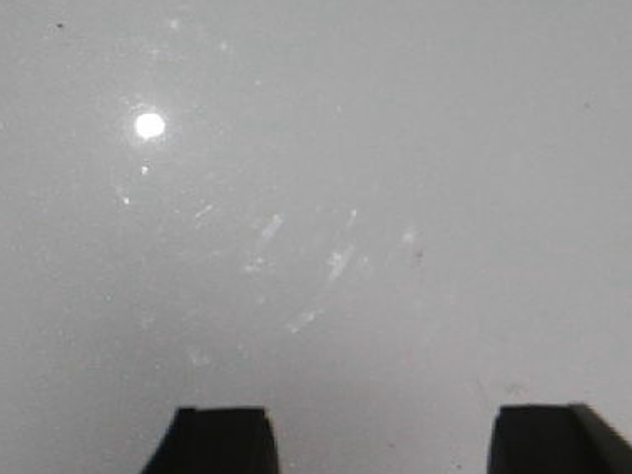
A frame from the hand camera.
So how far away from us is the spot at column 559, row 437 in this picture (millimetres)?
Around 97 millimetres
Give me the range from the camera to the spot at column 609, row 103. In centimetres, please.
Around 35.4 centimetres
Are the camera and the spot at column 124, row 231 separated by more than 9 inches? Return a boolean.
True
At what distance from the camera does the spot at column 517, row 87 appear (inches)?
Around 14.0 inches
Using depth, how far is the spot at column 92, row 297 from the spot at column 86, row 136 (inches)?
Around 2.8 inches
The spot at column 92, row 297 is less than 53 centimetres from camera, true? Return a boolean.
True
